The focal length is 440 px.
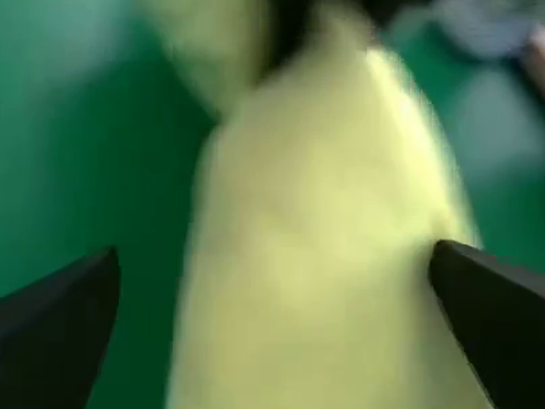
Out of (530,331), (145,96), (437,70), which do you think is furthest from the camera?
(437,70)

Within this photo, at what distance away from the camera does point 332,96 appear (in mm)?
101

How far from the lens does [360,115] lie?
0.101 m

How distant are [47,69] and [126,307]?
0.379 ft

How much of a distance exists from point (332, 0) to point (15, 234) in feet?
0.419

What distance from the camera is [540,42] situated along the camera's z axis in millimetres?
525

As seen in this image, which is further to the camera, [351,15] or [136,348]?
[136,348]

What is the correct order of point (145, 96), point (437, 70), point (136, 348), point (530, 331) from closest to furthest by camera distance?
point (530, 331) → point (136, 348) → point (145, 96) → point (437, 70)

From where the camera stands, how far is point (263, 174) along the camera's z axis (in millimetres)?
98

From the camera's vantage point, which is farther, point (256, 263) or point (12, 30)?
point (12, 30)

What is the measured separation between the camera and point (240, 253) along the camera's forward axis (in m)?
0.097

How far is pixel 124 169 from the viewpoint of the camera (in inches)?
7.23

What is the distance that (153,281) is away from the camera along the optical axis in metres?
0.165

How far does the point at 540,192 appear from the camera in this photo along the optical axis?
380 millimetres

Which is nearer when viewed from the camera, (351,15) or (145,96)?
(351,15)

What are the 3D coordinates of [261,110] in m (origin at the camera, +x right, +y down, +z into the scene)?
(-0.003, -0.022, 0.104)

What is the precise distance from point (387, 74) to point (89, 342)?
0.299ft

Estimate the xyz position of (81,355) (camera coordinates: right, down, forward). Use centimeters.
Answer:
(-3.8, 3.0, 8.5)

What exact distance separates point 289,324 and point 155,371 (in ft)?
0.250

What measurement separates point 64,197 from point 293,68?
0.351 ft

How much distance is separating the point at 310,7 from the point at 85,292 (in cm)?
7.9

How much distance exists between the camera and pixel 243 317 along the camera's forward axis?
94 mm

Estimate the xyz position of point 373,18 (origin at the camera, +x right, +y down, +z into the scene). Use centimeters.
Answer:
(2.4, -4.4, 10.5)
